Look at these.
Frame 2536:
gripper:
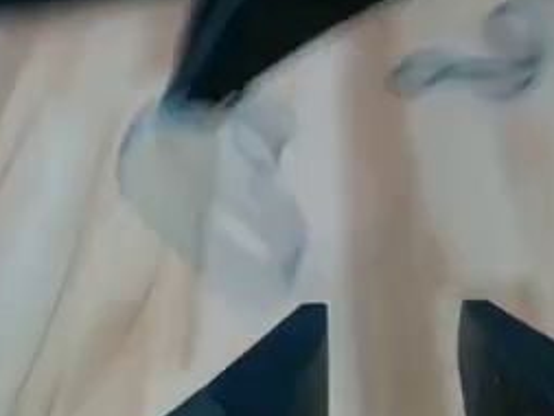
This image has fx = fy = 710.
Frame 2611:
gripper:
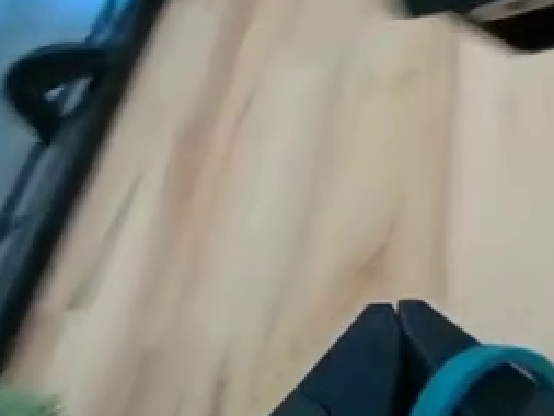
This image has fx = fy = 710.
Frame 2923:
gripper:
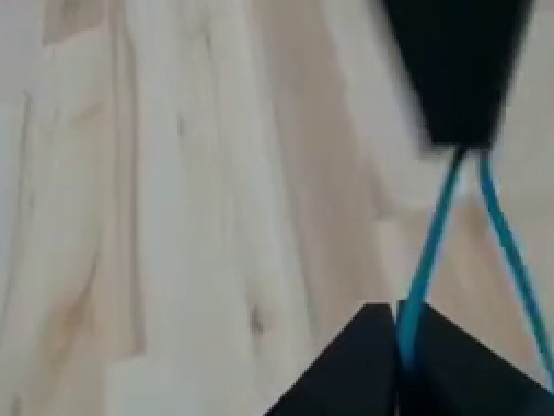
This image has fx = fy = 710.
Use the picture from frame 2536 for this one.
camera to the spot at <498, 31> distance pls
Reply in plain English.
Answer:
Measured from the camera, the spot at <498, 31> is 43.2 cm away.
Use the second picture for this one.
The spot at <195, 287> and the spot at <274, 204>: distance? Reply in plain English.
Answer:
From the spot at <195, 287> to the spot at <274, 204> it is 5.9 cm.
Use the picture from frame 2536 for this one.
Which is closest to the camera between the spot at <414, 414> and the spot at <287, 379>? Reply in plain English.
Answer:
Of the spot at <414, 414> and the spot at <287, 379>, the lower depth value goes to the spot at <287, 379>.
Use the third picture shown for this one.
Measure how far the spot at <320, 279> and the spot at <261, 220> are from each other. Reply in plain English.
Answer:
The real-world distance between the spot at <320, 279> and the spot at <261, 220> is approximately 4.4 cm.
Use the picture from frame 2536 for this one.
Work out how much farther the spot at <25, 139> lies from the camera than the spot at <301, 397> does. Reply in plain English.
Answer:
The range offset of the spot at <25, 139> beyond the spot at <301, 397> is 39.4 cm.
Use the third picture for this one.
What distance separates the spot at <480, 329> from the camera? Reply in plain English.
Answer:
Relative to the camera, the spot at <480, 329> sits at a depth of 26.0 cm.
